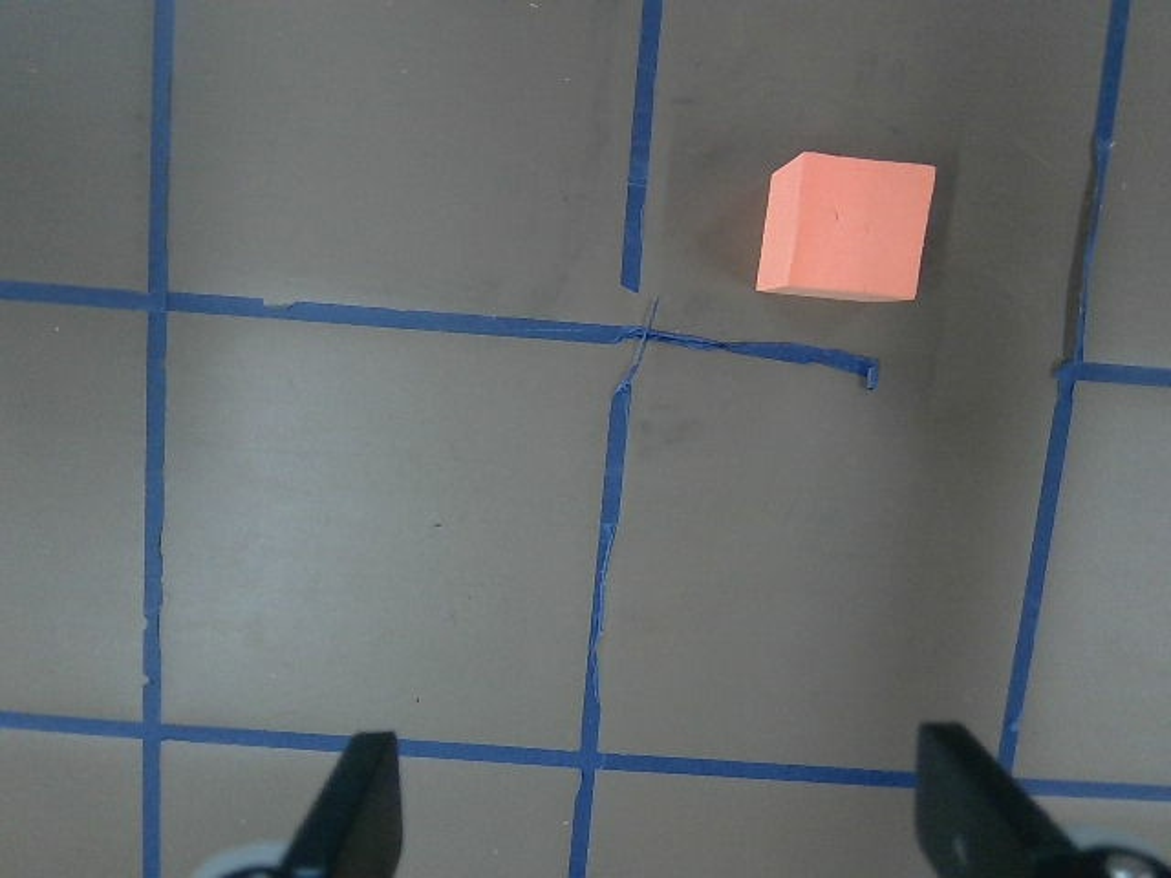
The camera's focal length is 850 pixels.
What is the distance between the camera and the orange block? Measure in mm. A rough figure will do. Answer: 380
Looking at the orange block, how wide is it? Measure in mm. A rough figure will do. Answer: 77
